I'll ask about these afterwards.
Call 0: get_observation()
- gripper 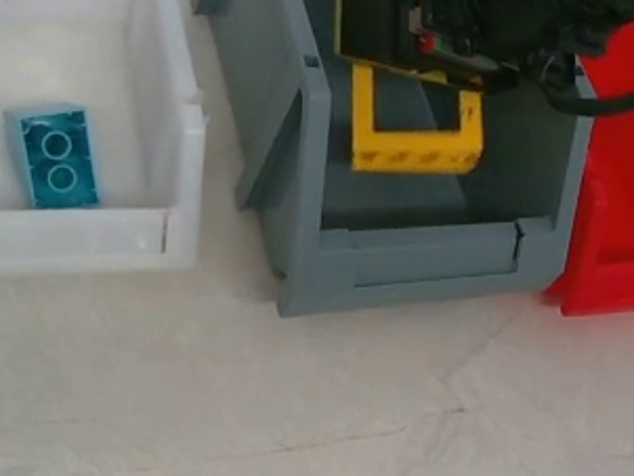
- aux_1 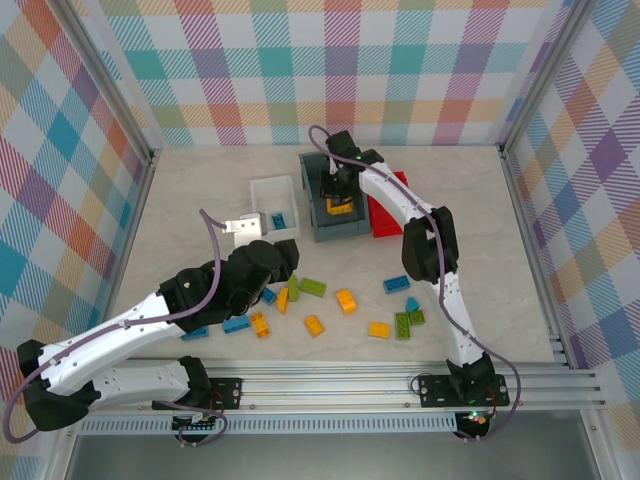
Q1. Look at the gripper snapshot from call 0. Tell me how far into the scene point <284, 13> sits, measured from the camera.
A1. 35.7 cm

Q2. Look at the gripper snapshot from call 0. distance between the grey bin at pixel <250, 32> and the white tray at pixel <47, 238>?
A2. 15.0 cm

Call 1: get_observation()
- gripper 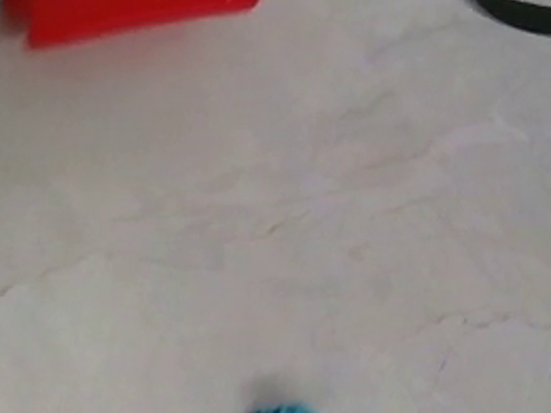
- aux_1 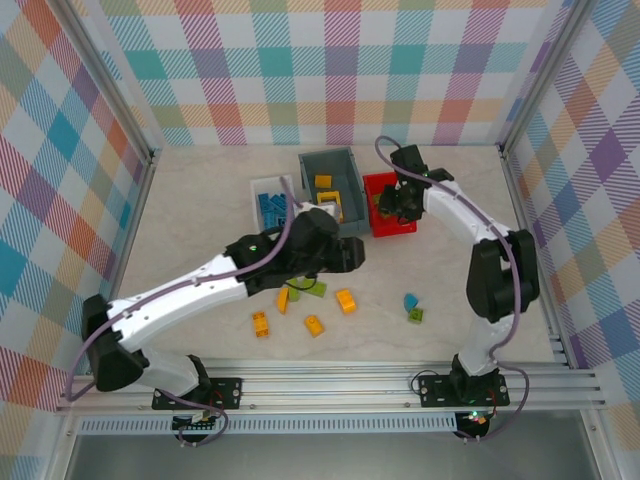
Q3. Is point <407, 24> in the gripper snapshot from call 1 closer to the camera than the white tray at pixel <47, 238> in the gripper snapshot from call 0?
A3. no

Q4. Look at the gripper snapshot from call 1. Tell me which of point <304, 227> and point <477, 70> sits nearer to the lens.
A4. point <304, 227>

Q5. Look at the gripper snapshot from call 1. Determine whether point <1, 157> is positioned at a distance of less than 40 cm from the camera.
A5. yes

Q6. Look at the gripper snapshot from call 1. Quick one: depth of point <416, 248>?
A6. 46.1 cm

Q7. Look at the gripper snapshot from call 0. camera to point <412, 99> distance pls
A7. 48.1 cm

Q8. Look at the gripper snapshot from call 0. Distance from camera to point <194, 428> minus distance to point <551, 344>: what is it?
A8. -8.8 cm

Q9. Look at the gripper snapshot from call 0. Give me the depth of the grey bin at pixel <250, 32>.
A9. 42.3 cm

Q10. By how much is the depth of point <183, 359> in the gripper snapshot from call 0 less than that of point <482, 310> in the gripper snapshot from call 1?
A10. 9.0 cm

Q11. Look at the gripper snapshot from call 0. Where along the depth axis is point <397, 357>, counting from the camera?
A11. 42.3 cm

